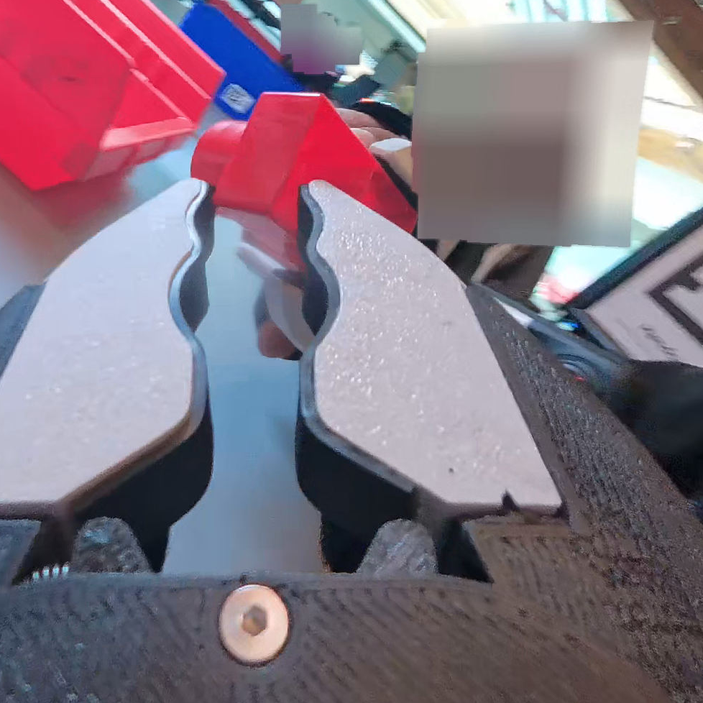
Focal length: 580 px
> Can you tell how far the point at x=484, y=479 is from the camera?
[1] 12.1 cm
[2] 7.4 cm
[2] 7.4 cm
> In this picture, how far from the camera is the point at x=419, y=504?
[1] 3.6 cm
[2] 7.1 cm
[2] 7.1 cm
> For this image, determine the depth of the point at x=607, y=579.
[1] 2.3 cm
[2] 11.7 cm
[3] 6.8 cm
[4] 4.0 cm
[3] 6.8 cm
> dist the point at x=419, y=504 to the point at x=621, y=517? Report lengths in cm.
2.1 cm
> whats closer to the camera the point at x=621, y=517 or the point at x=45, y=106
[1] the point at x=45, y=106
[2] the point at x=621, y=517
[2] the point at x=621, y=517
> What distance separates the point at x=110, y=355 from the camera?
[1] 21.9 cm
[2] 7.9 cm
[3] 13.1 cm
[2] 7.9 cm
